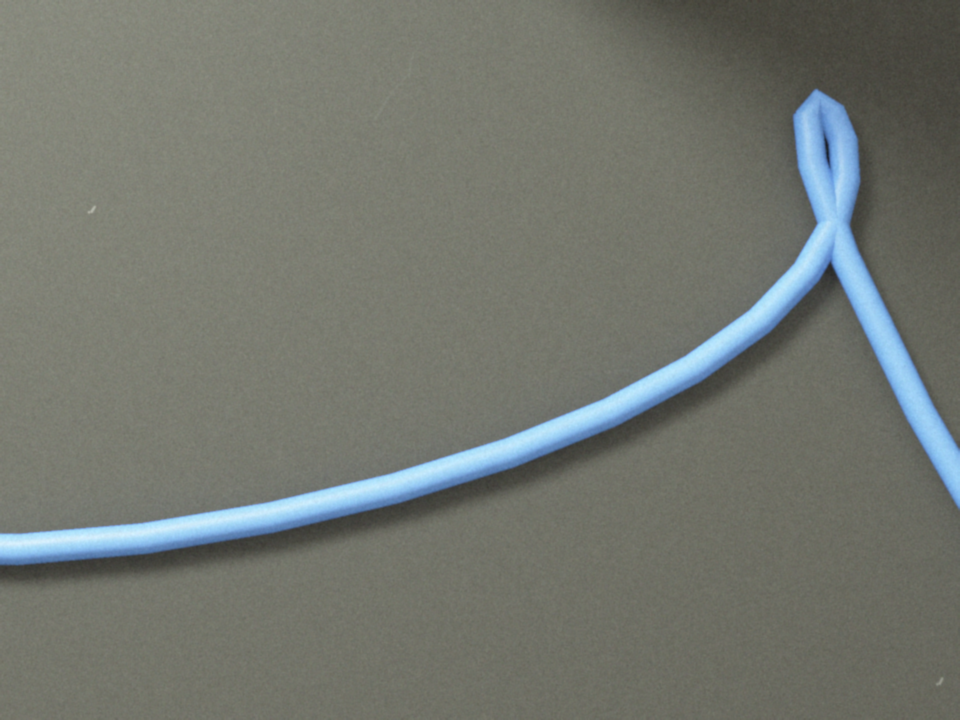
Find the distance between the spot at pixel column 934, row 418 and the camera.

The camera sees the spot at pixel column 934, row 418 at a depth of 333 millimeters.

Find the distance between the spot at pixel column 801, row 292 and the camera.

The camera sees the spot at pixel column 801, row 292 at a depth of 336 millimeters.

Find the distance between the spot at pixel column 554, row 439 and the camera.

The camera sees the spot at pixel column 554, row 439 at a depth of 327 millimeters.

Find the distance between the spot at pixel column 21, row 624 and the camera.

The camera sees the spot at pixel column 21, row 624 at a depth of 319 millimeters.

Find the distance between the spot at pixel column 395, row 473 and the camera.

The camera sees the spot at pixel column 395, row 473 at a depth of 325 millimeters.

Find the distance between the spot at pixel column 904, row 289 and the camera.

The camera sees the spot at pixel column 904, row 289 at a depth of 343 millimeters.

